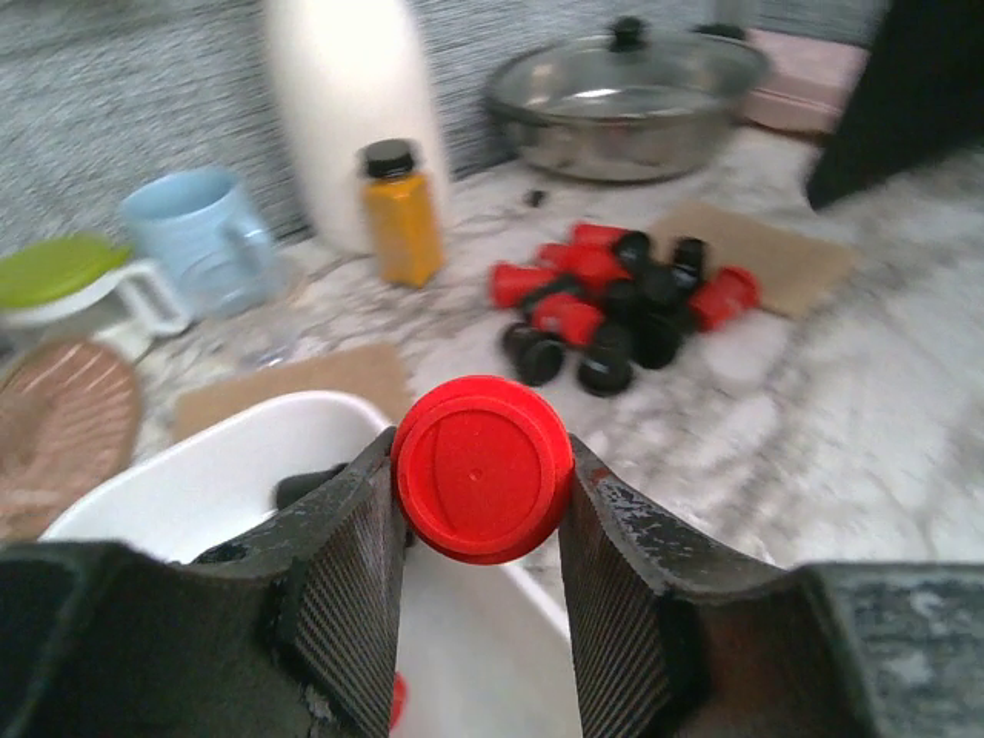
Can the hand, opened 10 centimeters, get around the yellow bottle seen at x=402, y=214? (Y/N) Y
In the real world, how long is the yellow bottle seen at x=402, y=214? Answer in cm. 11.1 centimeters
What's the camera's distance to the yellow bottle seen at x=402, y=214? Answer in cm. 43.8 centimeters
